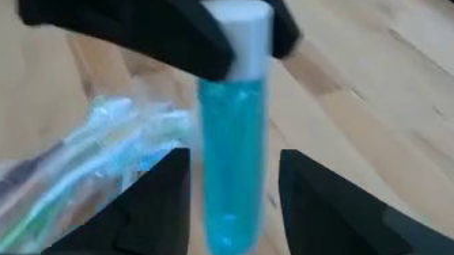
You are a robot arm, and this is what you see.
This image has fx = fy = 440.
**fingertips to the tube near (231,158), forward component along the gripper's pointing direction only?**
3.2 cm.

